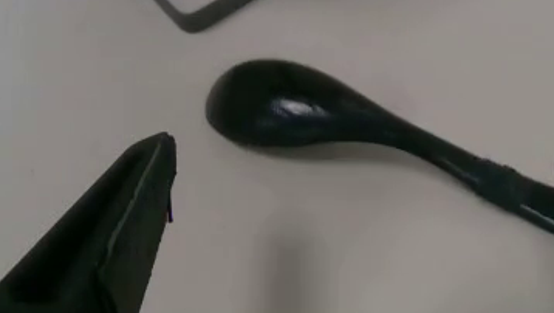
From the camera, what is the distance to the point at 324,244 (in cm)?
23.1

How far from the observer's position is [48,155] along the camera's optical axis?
0.25m

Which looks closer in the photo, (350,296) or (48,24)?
(350,296)

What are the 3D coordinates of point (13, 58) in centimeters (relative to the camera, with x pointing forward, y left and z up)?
(27.1, 13.2, 5.0)

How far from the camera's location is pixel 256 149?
25.1 centimetres

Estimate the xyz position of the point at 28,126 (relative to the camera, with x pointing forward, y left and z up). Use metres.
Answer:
(0.254, 0.117, 0.014)

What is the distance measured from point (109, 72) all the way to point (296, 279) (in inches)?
5.60

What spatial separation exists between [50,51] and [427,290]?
0.729 feet

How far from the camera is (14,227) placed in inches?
9.09

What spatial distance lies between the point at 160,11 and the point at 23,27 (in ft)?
0.23

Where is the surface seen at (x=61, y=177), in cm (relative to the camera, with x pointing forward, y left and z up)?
(24.2, 9.8, -1.0)

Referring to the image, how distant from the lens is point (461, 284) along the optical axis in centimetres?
22.4

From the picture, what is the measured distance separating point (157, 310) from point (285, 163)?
8.7 centimetres

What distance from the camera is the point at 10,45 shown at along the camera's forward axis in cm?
27.5

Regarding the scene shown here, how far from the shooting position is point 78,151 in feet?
0.81

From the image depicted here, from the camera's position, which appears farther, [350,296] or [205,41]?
[205,41]

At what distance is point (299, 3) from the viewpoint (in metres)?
0.28

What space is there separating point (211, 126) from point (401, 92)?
9.7cm

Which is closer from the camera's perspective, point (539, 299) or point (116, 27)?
point (539, 299)

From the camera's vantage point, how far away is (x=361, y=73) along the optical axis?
0.26 m

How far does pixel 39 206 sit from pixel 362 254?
0.478 ft
